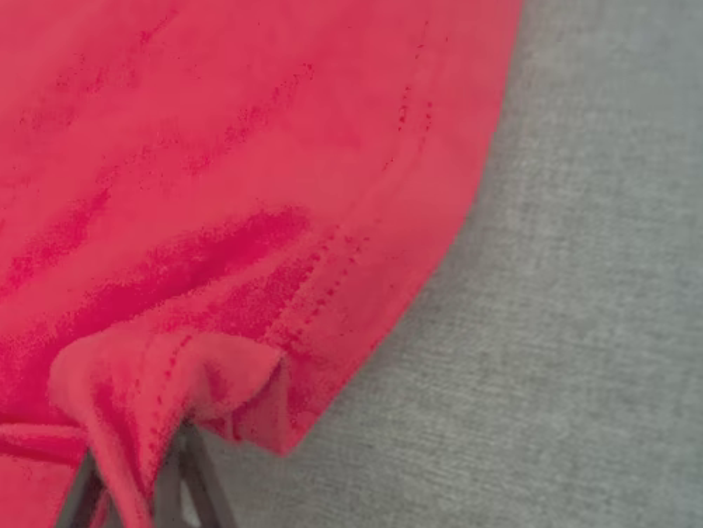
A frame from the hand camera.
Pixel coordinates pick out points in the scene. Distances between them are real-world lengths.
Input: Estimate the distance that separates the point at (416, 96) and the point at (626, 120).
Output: 3.6 cm
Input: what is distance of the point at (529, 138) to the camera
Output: 14.9 cm
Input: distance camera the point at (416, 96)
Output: 15.3 cm
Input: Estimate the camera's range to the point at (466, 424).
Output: 13.6 cm
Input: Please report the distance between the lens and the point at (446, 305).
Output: 14.2 cm
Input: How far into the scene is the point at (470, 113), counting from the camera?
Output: 15.0 cm
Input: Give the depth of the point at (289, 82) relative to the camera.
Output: 15.7 cm
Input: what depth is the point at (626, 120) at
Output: 14.7 cm
